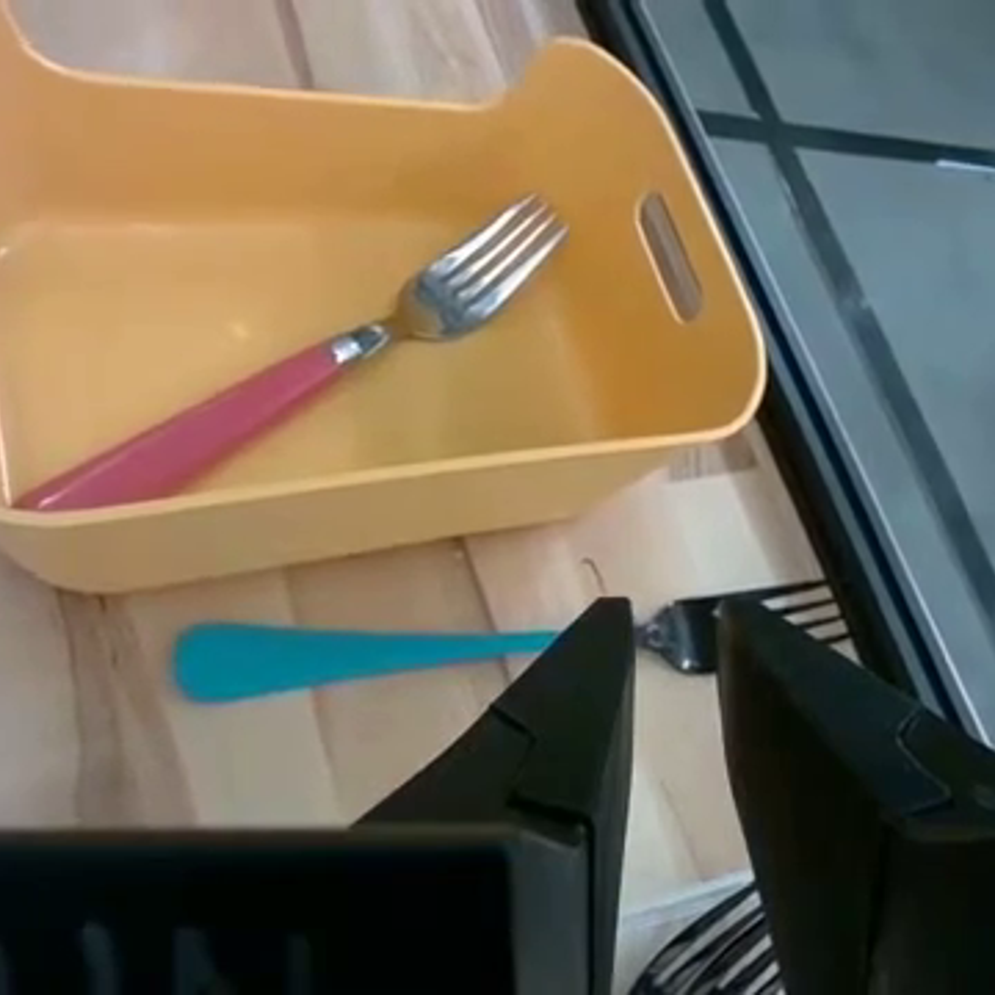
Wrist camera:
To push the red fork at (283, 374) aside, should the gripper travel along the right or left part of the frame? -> left
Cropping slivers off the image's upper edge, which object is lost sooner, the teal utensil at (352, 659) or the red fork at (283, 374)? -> the red fork
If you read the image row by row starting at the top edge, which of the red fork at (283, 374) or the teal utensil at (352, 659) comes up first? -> the red fork
